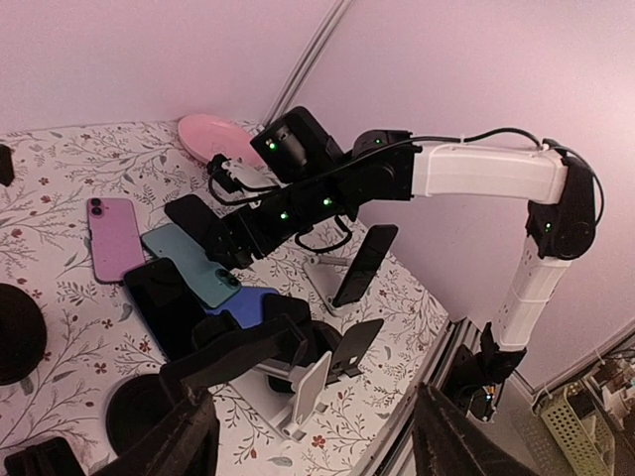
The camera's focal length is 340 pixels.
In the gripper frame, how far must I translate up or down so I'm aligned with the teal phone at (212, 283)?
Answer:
down by 15.5cm
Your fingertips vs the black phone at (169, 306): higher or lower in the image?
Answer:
lower
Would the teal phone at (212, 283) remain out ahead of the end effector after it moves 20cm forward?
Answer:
yes
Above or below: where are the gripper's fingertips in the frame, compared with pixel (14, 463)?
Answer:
above
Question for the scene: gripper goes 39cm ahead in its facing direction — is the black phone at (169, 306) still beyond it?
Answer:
no
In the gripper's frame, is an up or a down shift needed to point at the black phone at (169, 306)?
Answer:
down
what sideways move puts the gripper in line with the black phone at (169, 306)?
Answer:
left by 17.0cm
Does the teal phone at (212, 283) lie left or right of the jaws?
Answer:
left
